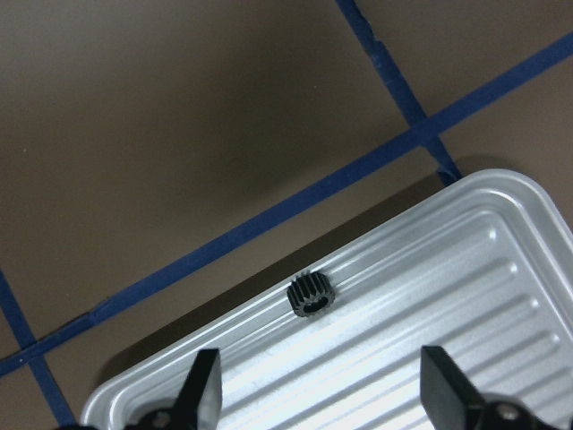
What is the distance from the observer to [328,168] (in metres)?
0.216

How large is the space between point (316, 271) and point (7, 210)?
0.176m

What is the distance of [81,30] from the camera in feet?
0.758

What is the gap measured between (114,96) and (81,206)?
0.206 feet

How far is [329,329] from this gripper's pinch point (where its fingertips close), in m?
0.052

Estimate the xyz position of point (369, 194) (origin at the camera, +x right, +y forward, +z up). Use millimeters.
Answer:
(41, 214, 10)

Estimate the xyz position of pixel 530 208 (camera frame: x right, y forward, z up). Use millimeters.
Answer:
(117, 201, 3)

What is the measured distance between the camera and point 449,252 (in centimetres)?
20.7

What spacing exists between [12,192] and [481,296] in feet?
0.841

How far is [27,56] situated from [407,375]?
269 mm

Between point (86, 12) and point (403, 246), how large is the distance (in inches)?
8.45

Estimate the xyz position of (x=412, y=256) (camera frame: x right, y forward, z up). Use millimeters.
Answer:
(62, 209, -21)

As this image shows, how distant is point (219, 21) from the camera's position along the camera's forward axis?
8.81 inches

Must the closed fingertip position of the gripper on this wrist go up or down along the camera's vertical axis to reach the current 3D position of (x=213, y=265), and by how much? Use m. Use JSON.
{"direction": "up", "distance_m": 0.031}

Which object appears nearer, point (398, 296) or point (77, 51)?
point (398, 296)

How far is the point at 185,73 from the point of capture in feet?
0.737

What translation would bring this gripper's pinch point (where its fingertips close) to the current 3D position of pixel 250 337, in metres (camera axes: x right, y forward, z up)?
(-0.031, 0.055, -0.005)

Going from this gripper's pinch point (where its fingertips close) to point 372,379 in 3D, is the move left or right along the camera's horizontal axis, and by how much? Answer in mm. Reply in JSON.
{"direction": "right", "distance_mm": 30}

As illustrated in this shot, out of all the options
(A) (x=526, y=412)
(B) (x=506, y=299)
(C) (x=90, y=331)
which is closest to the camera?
(A) (x=526, y=412)

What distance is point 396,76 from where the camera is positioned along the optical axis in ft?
0.703

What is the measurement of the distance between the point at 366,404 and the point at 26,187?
217mm

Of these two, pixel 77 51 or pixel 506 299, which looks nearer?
pixel 506 299

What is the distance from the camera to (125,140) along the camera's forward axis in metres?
0.226

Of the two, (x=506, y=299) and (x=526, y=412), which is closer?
(x=526, y=412)

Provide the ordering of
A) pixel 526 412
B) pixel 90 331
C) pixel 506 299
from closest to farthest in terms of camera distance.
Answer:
pixel 526 412
pixel 506 299
pixel 90 331

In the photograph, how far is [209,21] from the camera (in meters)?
0.224

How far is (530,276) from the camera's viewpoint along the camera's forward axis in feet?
0.669
